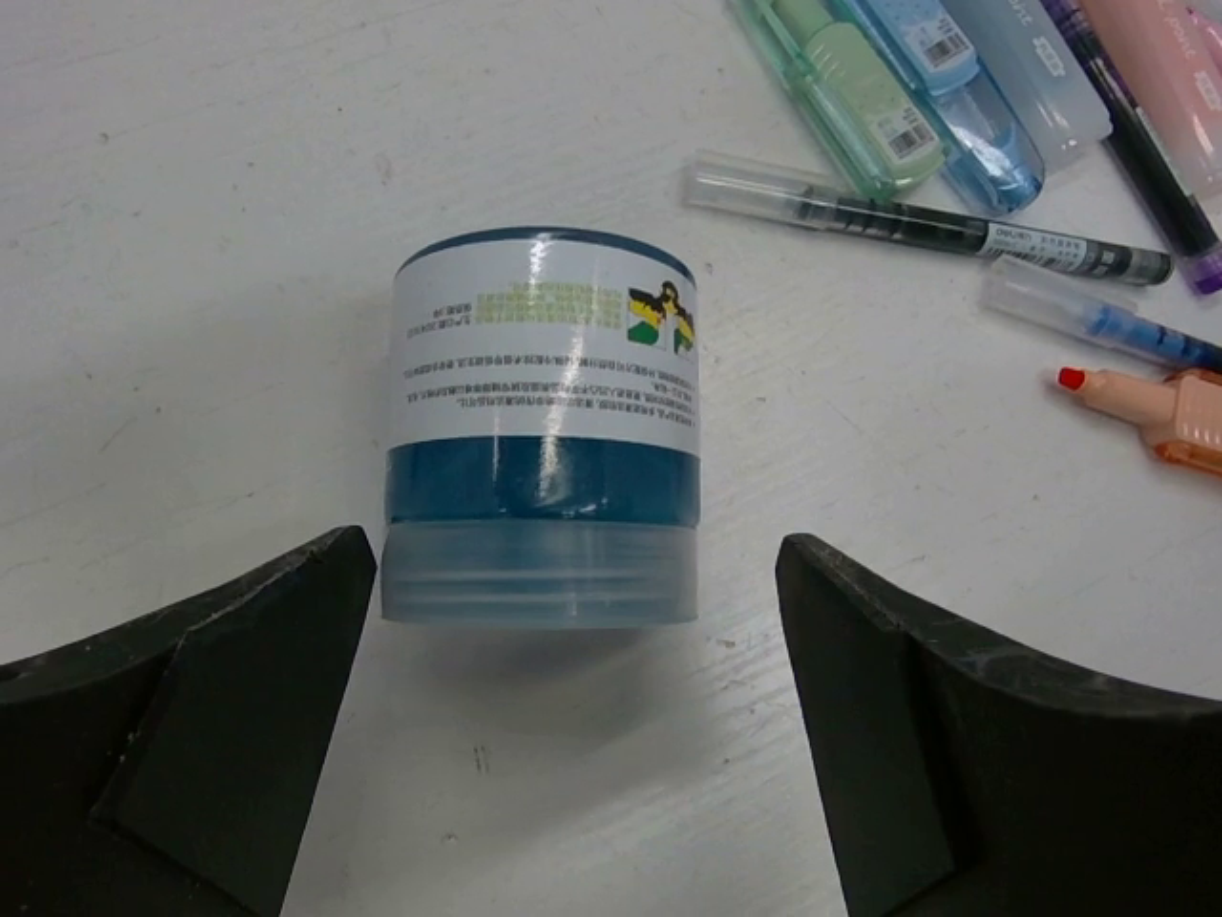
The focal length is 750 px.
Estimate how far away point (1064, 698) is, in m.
0.066
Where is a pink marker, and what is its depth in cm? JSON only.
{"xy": [1152, 39], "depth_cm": 21.9}
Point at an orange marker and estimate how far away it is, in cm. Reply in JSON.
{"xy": [1177, 411], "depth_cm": 20.1}
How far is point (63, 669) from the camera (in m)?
0.079
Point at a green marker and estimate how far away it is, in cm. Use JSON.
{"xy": [846, 94], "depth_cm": 20.1}
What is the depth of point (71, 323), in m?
0.181
